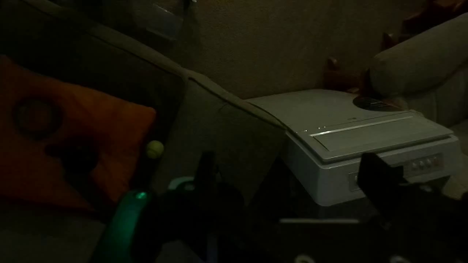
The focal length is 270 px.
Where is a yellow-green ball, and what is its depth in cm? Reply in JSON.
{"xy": [155, 149], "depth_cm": 84.8}
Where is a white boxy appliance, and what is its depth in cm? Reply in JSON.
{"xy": [318, 164], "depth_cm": 64.4}
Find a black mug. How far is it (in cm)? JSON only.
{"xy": [79, 159], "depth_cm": 73.6}
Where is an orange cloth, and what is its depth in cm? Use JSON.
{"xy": [106, 117], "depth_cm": 77.5}
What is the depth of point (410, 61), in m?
0.934
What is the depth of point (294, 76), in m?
1.182
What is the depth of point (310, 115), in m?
0.886
